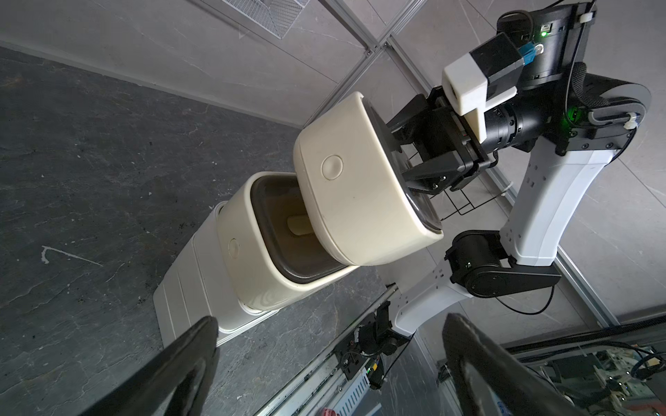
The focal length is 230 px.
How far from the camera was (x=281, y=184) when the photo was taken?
0.238m

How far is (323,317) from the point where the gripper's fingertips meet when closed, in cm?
52.4

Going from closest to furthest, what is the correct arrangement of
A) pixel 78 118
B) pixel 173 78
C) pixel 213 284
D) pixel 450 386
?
pixel 213 284 < pixel 78 118 < pixel 173 78 < pixel 450 386

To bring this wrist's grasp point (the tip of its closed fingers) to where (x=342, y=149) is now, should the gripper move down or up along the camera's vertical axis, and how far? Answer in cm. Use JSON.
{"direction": "up", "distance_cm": 8.2}

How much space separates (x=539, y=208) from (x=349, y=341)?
0.474 m

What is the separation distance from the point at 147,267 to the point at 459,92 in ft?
1.593

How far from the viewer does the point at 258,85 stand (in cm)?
76.7

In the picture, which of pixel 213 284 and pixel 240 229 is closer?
pixel 240 229

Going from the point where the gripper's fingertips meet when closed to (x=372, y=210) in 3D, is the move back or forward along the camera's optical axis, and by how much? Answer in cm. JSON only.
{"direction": "forward", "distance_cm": 5.7}

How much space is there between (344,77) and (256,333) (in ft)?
2.871

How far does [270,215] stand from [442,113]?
19.5 cm

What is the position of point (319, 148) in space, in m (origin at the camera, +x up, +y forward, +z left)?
(0.034, 0.166, 0.008)

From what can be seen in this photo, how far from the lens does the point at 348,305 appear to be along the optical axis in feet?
2.121

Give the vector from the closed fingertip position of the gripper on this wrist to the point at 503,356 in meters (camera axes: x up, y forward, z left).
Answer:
(0.007, -0.027, -0.050)

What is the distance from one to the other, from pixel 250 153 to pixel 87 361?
1.684ft

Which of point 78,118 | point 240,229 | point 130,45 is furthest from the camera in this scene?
point 130,45

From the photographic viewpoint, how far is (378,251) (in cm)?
16.2

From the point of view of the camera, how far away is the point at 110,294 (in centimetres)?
33.6

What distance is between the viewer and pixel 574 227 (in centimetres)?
57.1

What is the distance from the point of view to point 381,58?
0.872 m

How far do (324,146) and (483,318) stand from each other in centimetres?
80.8

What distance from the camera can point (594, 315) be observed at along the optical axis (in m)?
0.550

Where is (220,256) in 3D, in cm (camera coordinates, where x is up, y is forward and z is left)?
(-5.5, 23.6, 11.3)

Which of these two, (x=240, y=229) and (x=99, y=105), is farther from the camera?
(x=99, y=105)

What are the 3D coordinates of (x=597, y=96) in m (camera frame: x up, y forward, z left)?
(0.094, 0.226, -0.259)

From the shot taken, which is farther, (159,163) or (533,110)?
(159,163)

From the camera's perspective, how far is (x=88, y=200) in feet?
1.228
